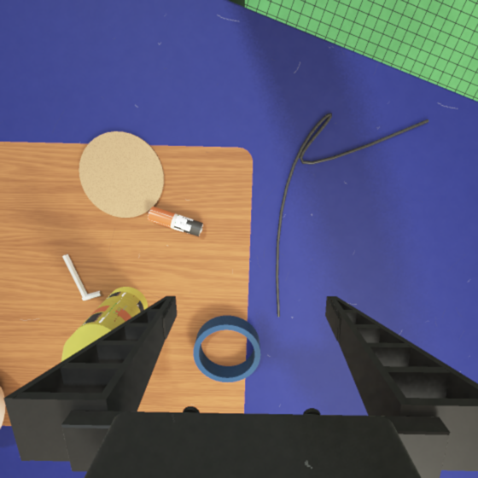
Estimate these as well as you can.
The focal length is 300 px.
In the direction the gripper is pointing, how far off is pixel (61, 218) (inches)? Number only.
8.3
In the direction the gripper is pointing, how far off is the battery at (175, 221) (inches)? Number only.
7.7
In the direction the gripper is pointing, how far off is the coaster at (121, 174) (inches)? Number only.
8.2
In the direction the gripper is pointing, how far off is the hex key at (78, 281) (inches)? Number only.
8.1
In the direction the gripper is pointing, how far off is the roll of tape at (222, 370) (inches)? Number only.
8.1
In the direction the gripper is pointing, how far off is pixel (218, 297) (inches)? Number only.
8.4
